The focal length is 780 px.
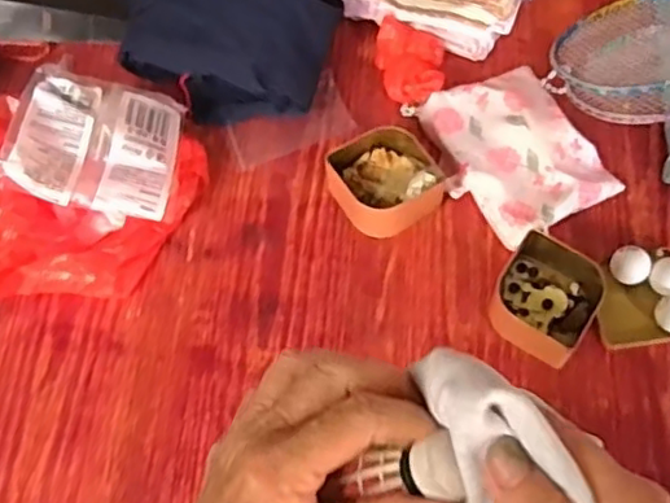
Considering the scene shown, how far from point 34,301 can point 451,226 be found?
458 millimetres

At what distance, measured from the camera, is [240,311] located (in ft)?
2.71

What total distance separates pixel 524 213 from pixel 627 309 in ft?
0.48

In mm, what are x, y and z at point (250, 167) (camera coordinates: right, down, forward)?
(-97, -97, 901)

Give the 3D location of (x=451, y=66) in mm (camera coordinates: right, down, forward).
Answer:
(143, -226, 943)

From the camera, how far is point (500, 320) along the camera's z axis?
2.641 ft

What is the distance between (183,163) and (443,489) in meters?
0.64

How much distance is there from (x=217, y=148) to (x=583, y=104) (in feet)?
1.39

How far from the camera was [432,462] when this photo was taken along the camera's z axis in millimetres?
286

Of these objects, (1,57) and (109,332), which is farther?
(1,57)

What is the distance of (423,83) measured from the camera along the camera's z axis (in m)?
0.90

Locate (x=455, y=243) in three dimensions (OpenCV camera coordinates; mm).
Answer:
(132, -9, 849)

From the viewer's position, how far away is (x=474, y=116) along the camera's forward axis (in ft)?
2.87

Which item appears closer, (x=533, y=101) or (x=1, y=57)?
(x=533, y=101)

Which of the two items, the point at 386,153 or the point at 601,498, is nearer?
the point at 601,498

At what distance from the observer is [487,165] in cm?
84.7

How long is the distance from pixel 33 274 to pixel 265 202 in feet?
0.84

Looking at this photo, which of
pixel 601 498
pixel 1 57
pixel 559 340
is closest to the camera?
pixel 601 498

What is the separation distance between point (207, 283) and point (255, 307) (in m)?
0.06

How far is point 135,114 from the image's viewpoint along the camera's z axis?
0.83 meters

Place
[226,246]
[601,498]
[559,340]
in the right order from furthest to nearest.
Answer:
[226,246], [559,340], [601,498]

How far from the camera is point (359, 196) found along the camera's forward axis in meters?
0.85

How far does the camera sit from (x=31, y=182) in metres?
0.77
